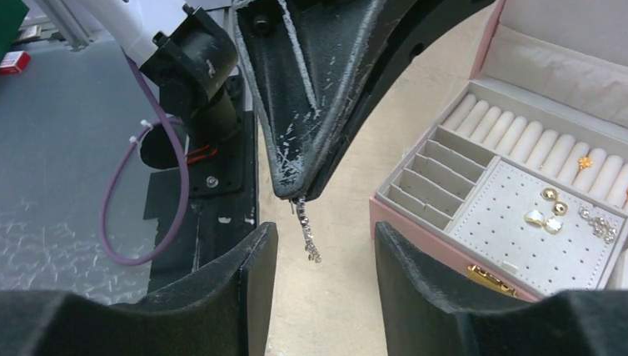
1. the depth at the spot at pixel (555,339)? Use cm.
3.5
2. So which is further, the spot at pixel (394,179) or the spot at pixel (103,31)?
spot at pixel (103,31)
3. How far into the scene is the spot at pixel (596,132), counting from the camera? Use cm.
30.7
